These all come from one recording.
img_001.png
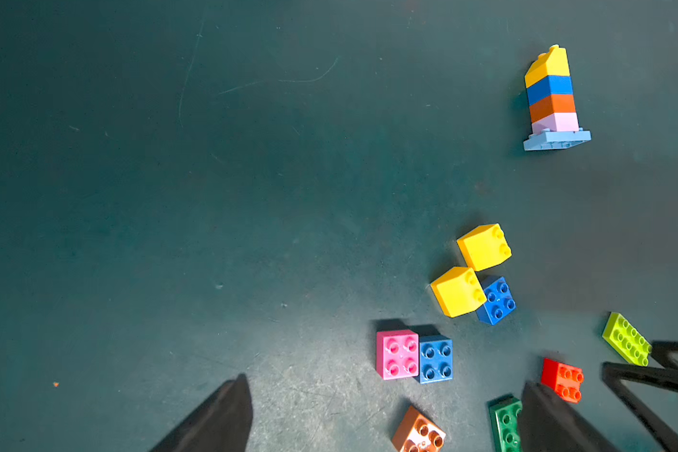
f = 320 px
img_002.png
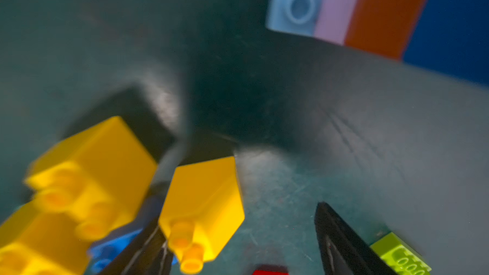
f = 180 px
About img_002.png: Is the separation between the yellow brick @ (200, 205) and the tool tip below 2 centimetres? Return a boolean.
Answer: false
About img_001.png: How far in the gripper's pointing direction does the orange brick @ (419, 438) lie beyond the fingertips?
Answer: 9.8 centimetres from the fingertips.
